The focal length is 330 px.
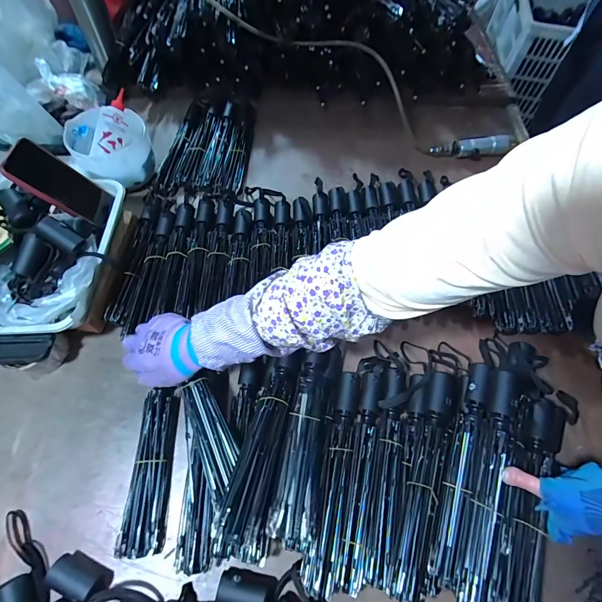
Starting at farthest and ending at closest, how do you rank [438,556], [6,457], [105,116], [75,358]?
[105,116]
[75,358]
[6,457]
[438,556]

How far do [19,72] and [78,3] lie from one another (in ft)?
0.69

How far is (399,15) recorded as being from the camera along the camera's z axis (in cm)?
70.0

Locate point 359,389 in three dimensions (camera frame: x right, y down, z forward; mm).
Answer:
(92, 138, 515)

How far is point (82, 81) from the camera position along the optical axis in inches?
31.27

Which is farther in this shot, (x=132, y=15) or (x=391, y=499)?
(x=132, y=15)

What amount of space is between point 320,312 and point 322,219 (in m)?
0.36

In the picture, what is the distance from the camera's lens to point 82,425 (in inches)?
19.87

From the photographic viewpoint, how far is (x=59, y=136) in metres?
0.64

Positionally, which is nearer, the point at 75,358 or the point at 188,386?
the point at 188,386

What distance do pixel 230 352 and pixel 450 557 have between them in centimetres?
35.1

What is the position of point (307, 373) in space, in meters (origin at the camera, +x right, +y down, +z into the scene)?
(0.010, 0.105, 0.480)

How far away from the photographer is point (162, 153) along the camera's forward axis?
76.6cm

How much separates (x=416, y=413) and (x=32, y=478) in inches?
21.72

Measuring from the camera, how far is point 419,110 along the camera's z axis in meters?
0.84

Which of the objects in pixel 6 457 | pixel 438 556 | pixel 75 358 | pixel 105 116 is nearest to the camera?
pixel 438 556

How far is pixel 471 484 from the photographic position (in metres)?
0.41

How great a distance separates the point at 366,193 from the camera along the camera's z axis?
685mm

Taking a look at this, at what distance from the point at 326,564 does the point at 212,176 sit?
2.290 feet

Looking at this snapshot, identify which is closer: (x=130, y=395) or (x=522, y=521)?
(x=522, y=521)

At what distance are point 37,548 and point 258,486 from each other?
0.30 meters

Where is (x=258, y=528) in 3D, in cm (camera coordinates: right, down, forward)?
(-5.0, 26.5, 38.4)

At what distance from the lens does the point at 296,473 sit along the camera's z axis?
1.388ft
